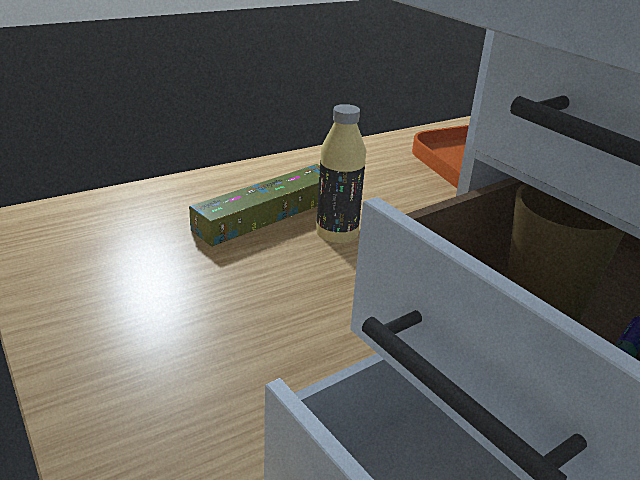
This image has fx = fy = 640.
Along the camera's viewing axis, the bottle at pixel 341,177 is 75.1 centimetres out.
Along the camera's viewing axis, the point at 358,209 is 78.8 centimetres out.
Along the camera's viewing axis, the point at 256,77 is 392.6 centimetres out.
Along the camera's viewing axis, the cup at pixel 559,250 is 40.5 centimetres out.
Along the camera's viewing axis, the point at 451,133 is 108.2 centimetres out.
